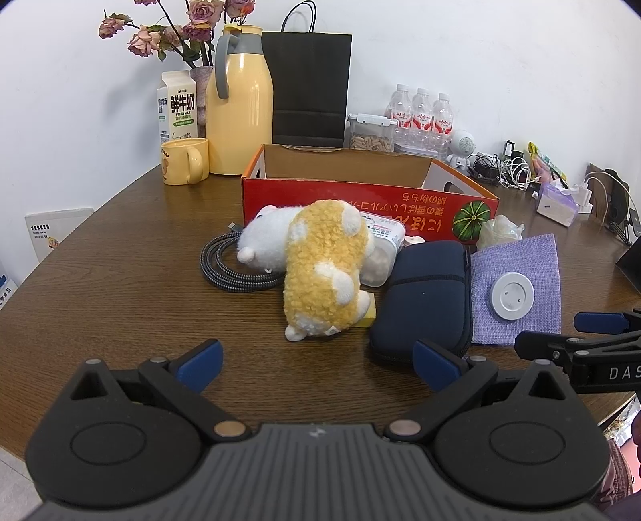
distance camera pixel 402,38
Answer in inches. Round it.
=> About 24 inches.
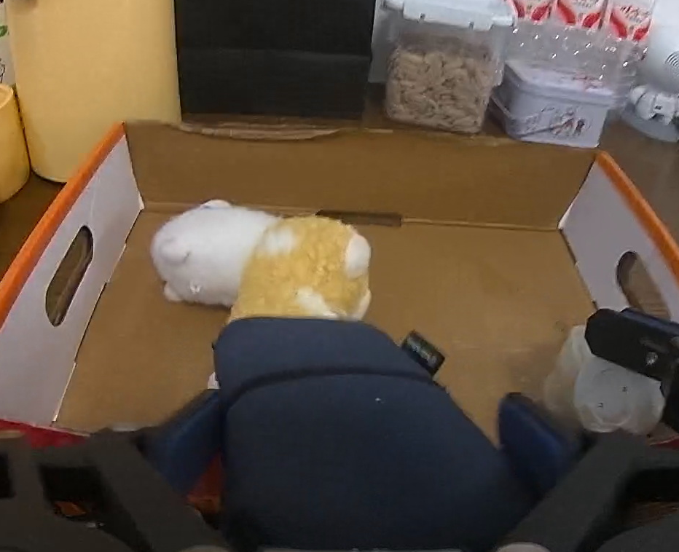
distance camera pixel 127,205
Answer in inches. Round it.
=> About 13 inches.
